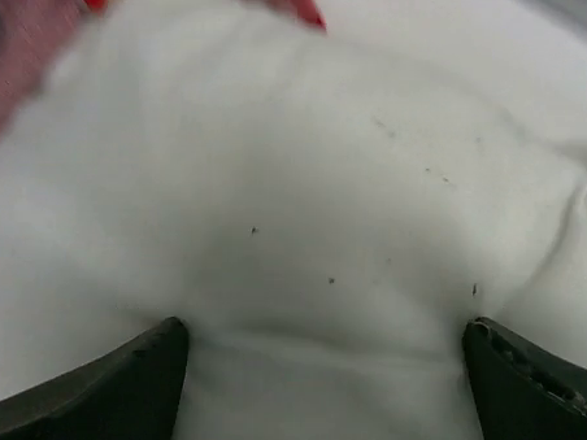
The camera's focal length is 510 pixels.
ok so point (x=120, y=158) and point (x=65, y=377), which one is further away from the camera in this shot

Point (x=120, y=158) is more distant.

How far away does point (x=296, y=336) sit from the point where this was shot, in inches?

Close to 6.2 inches.

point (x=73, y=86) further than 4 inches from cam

Yes.

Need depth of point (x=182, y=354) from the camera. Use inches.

The depth is 5.6 inches.

